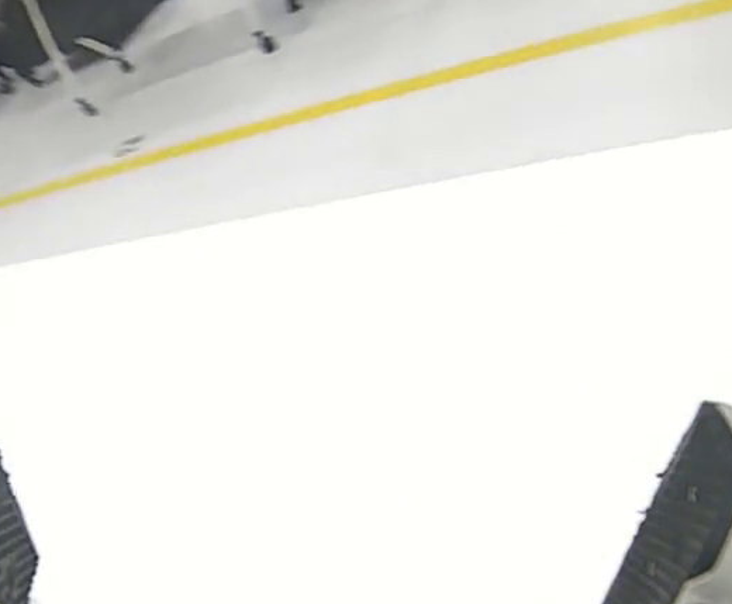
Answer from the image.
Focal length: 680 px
Report the depth value at point x=299, y=541. Use centimeters. Reply in plain English. I'd say 32.6 cm.
From where this photo was taken, how far away is point x=124, y=416? Use centimeters. Reply in plain English. I'd say 44.8 cm.
Range to point x=680, y=321? Use centimeters. Reply in plain English. About 33.8 cm.
Distance to point x=80, y=85 exceeds distance to point x=325, y=4 by how much? Use centimeters. Reply in plain English. About 78.5 cm further away.
Please estimate how far point x=124, y=416 lies from point x=76, y=486. Use centimeters. Reply in plain English. Best guess: 5.8 cm.
